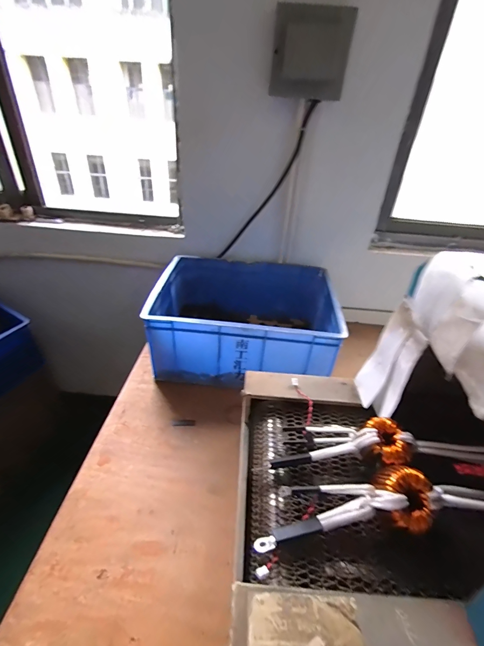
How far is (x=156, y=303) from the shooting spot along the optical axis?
2.986 ft

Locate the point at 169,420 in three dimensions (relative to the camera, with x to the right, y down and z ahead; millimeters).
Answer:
(-188, 253, 840)

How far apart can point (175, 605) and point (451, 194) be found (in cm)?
134.8

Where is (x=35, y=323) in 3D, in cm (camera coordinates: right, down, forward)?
(-100.2, 0.1, 157.7)

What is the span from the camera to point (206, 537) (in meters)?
0.63

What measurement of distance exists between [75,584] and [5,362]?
75.8 cm

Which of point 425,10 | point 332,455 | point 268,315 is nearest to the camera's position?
point 332,455

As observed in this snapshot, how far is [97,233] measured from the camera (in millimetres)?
1146

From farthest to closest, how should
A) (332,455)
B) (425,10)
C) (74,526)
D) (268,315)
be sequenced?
1. (268,315)
2. (425,10)
3. (74,526)
4. (332,455)

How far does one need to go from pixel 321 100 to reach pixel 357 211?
0.35 meters

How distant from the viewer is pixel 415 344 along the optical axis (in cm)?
51.3

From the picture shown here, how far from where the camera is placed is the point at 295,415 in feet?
2.11

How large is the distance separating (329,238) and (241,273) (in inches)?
13.10

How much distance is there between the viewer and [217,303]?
1.21m

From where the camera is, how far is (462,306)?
40.2 centimetres

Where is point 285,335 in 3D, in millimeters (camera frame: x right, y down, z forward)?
(113, 31, 834)

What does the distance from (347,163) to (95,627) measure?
1.23 metres

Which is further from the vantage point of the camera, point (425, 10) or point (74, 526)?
point (425, 10)

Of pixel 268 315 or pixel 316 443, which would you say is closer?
pixel 316 443

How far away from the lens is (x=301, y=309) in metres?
1.21

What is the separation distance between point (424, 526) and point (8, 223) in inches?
54.92

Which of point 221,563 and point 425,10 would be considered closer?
point 221,563

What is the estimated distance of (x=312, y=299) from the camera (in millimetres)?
1182
